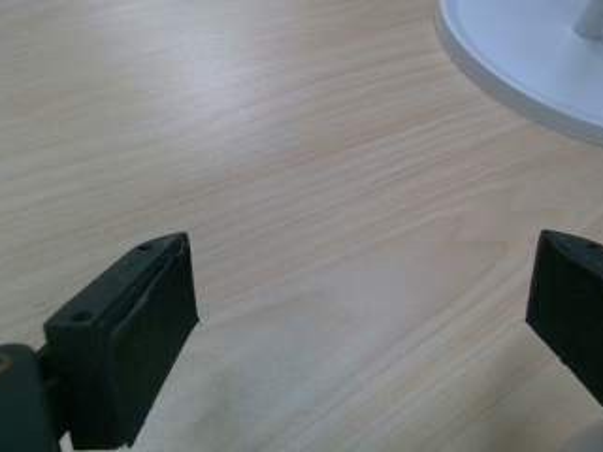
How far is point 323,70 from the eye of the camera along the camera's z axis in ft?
0.780

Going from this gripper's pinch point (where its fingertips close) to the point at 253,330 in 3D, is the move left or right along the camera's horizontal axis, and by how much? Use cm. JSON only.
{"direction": "left", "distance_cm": 3.3}

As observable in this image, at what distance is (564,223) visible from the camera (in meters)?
0.189

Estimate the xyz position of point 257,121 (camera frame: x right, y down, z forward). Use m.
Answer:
(-0.022, -0.054, 0.210)

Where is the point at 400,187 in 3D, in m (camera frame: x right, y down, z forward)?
(0.048, -0.018, 0.193)

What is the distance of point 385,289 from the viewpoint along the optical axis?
0.163 meters

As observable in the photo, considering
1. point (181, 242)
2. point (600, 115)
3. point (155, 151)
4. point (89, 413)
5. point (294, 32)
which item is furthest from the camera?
point (294, 32)

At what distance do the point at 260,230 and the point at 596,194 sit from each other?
0.171 meters

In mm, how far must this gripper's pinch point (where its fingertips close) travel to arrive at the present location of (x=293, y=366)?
57

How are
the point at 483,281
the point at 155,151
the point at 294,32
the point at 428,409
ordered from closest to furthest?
the point at 428,409 → the point at 483,281 → the point at 155,151 → the point at 294,32

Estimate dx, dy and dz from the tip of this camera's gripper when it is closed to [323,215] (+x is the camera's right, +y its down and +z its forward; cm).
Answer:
(-0.6, -1.1, 6.9)

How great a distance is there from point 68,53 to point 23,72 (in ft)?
0.082

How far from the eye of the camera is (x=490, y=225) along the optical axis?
0.185 meters

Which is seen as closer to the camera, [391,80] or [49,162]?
[49,162]

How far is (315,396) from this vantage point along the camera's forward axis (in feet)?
0.455

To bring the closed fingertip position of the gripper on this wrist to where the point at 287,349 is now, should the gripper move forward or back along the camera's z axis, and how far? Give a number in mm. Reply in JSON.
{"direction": "forward", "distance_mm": 35}

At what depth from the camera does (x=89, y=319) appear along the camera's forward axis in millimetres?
65

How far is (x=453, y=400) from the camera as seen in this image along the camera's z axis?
0.461 ft

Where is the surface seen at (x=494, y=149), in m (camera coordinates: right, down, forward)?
(0.103, -0.041, 0.213)

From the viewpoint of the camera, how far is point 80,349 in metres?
0.063

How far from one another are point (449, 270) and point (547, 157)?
3.92 inches

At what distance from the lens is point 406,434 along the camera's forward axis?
0.134 meters

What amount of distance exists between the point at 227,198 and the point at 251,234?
0.071 ft

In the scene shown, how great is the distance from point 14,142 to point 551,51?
30.7cm

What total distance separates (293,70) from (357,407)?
7.17 inches

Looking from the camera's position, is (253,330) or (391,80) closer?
(253,330)

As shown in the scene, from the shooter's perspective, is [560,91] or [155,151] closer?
[155,151]
